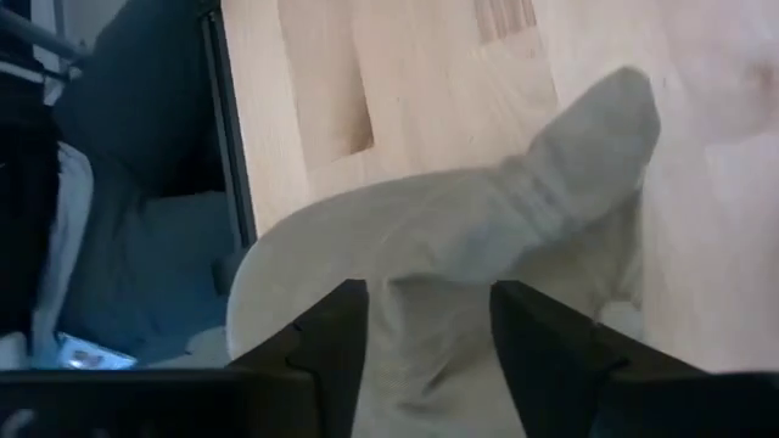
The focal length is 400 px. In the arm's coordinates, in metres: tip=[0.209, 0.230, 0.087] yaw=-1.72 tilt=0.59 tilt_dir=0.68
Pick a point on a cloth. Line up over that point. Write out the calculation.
Cloth: at (526, 219)
Spot straight below the gripper: (471, 276)
Error right in the picture ~ 0.019 m
Error up in the picture ~ 0.020 m
Picture right, in the arm's axes = (cos(yaw), sin(yaw)) = (cos(-1.72), sin(-1.72)) = (-0.149, -0.989)
Picture up, in the arm's axes = (-sin(yaw), cos(yaw)) = (0.989, -0.149)
Move = error right * picture right + error up * picture up = 0.019 * (-0.149, -0.989) + 0.020 * (0.989, -0.149) = (0.017, -0.022) m
Target = tip + move = (0.209, 0.230) + (0.017, -0.022) = (0.226, 0.208) m
Length of the move = sqrt(0.017**2 + (-0.022)**2) = 0.028 m
Already lined up (within 0.02 m)? 0.028 >= 0.02, so no
